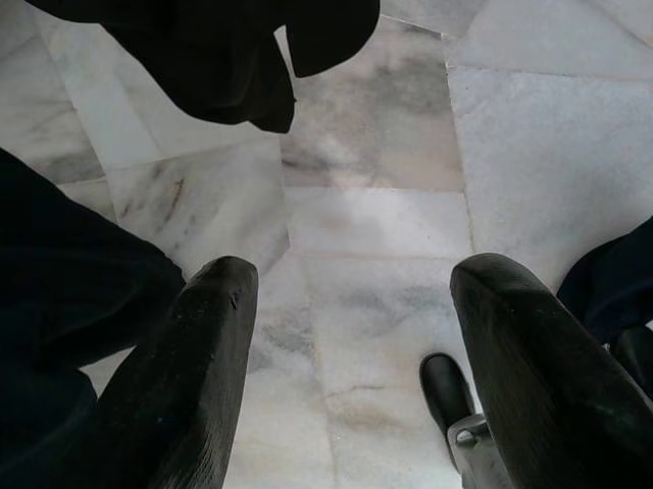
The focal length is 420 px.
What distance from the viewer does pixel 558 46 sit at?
72.2 cm

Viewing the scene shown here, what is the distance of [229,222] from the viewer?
0.763 meters

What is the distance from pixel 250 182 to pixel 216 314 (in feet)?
2.352

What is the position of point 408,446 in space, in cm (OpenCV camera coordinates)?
(13.1, 33.0, 66.8)

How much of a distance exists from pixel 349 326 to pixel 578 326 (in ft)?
2.129

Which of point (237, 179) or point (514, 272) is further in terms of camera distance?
point (237, 179)

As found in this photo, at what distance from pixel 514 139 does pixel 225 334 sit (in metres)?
0.747

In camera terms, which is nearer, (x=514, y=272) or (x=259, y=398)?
(x=514, y=272)

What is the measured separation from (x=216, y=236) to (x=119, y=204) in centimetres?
22.0

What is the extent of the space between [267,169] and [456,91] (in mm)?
363

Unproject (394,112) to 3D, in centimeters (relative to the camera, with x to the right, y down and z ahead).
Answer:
(11.9, -23.0, 74.1)

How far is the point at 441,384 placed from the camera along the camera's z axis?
25.48 inches

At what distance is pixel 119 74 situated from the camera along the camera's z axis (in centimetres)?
86.0

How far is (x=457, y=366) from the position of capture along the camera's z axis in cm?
66.4

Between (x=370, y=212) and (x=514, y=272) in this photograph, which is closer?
(x=514, y=272)

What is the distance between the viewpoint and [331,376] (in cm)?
69.7

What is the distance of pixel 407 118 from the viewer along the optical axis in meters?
0.736

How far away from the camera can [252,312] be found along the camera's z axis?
0.097 meters

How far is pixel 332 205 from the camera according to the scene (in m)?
0.734

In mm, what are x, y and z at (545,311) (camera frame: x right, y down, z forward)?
(36, 12, 69)

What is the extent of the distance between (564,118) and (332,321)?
0.525m
